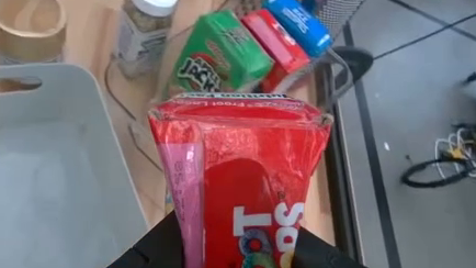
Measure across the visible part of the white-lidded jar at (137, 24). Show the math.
Real size ≈ 5.1 cm
Opposite edges: (120, 20), (168, 32)
Apparent size = √((168 − 120)² + (32 − 20)²) = 49 px
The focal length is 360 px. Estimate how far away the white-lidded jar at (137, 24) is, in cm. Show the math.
Depth = focal length × real size / apparent size = 360 × 5.1 / 49 = 37.5 cm
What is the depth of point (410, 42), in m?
2.50
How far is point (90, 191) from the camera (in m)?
0.34
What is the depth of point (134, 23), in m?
0.36
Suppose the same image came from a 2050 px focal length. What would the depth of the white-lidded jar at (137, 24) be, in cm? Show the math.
Depth = focal length × real size / apparent size = 2050 × 5.1 / 49 = 213.4 cm
